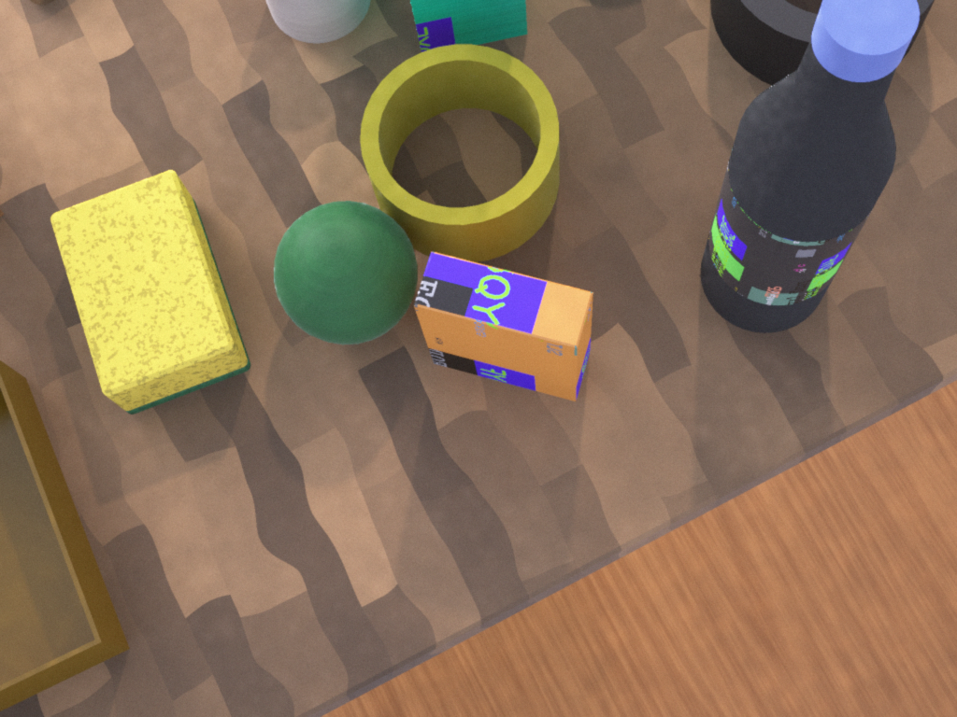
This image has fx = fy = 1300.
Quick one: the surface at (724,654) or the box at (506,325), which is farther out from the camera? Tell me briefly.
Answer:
The surface at (724,654), I'd say.
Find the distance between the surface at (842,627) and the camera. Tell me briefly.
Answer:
Looks like 1.47 m.
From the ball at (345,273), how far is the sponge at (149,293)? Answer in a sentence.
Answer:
My estimate is 0.10 m.
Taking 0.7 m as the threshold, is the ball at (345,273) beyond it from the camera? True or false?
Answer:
False
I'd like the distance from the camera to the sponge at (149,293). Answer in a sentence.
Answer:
It's about 0.60 m away.
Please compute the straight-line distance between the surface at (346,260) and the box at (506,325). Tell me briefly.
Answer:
approx 0.08 m
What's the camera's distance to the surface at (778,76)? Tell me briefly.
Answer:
Around 0.64 m.
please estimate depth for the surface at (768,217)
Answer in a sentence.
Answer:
The surface at (768,217) sits about 0.50 m away.
